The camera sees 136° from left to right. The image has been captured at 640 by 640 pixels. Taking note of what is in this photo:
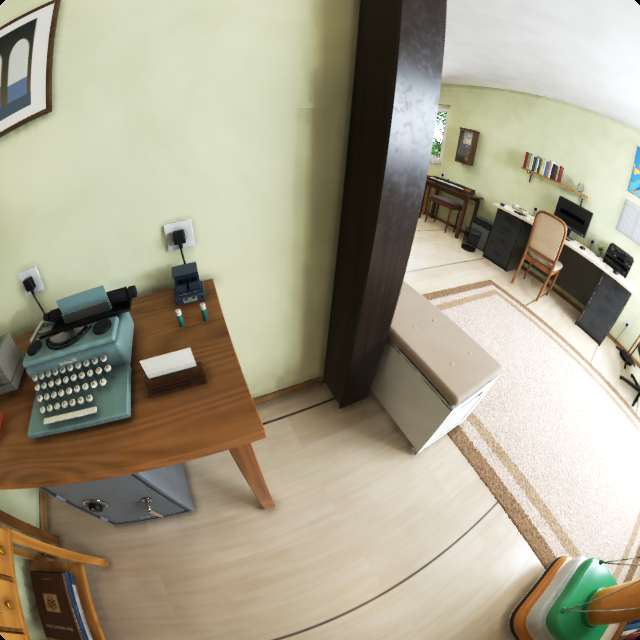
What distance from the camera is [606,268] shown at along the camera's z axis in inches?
62.67

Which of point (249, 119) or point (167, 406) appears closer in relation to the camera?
point (167, 406)

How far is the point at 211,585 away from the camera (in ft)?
1.995

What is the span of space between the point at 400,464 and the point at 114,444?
44.95 inches

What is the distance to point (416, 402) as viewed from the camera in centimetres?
105.7

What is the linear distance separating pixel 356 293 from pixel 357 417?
0.690 meters

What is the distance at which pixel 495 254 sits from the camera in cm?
293.9

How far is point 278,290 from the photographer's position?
97.3 cm

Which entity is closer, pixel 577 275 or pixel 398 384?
pixel 398 384

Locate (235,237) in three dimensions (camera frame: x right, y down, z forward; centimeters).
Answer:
(-25.9, -25.3, 77.5)

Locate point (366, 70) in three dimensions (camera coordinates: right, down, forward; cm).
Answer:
(13.3, -71.4, 53.2)

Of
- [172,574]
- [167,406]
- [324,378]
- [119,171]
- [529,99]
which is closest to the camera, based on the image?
[167,406]

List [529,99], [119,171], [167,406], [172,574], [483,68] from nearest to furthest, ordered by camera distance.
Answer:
[167,406]
[119,171]
[172,574]
[483,68]
[529,99]

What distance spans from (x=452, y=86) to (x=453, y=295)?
373.4 cm

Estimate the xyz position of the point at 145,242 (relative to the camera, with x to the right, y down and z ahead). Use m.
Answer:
(-0.500, -0.222, 0.642)

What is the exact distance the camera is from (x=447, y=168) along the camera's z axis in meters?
3.686

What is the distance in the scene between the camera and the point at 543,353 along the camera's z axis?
1714 millimetres

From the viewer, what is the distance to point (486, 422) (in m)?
1.256

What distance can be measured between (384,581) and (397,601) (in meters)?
0.112

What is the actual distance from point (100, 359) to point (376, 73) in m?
0.973

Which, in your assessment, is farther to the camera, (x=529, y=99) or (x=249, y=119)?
(x=529, y=99)

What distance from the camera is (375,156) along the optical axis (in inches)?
25.43

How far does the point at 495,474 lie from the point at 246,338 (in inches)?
53.96
